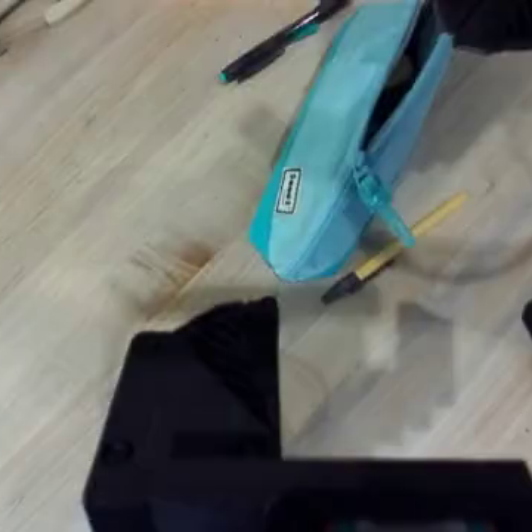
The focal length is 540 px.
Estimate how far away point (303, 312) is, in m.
0.42
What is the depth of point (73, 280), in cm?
41.1
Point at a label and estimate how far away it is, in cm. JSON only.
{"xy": [287, 204], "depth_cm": 36.7}
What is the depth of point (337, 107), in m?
0.34
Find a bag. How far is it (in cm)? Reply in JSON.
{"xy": [355, 132], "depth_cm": 33.5}
